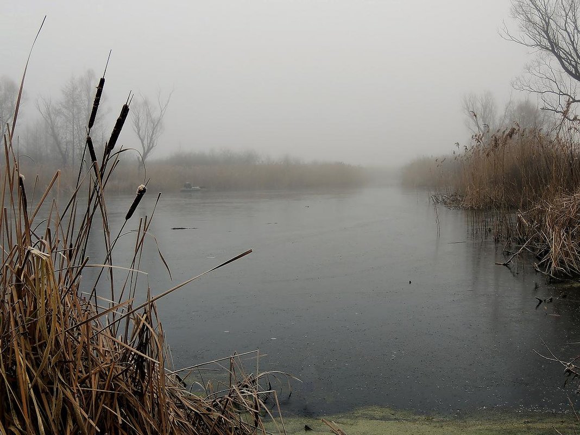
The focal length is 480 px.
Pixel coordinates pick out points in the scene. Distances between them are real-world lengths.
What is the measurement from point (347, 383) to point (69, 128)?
35372 mm

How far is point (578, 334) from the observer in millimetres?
3352

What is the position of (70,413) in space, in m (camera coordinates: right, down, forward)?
(-0.61, 0.55, 1.35)

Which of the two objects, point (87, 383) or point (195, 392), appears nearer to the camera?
point (87, 383)

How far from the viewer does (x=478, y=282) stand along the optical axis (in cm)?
495

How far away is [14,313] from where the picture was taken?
1.39m

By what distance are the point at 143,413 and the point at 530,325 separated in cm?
309

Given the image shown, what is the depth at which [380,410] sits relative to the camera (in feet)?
7.79

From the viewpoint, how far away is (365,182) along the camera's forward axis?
3666 cm

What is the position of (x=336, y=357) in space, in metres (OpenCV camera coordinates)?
(0.29, 0.88, 3.02)

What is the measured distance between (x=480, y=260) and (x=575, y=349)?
298 cm

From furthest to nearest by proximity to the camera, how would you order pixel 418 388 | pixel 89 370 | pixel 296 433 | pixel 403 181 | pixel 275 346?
pixel 403 181
pixel 275 346
pixel 418 388
pixel 296 433
pixel 89 370

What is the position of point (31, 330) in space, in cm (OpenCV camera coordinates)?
(-74, 32, 139)

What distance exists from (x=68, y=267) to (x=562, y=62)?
77.8ft

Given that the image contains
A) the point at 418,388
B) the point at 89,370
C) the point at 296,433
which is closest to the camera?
the point at 89,370

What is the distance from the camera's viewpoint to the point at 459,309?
13.3ft

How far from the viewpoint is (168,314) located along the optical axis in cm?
400

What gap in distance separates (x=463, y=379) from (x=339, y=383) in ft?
2.28

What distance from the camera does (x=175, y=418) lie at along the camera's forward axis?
1.60 meters

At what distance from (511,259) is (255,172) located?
26.1 m

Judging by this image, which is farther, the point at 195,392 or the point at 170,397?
the point at 195,392

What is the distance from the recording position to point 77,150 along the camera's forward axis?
36062mm
